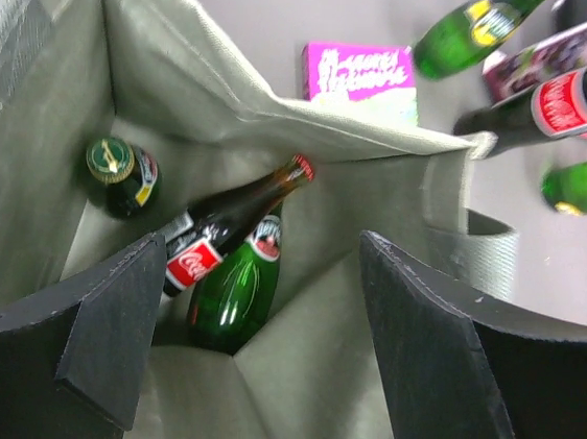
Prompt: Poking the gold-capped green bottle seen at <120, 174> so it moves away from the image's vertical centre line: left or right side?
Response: right

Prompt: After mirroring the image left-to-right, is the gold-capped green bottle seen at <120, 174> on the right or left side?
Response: right

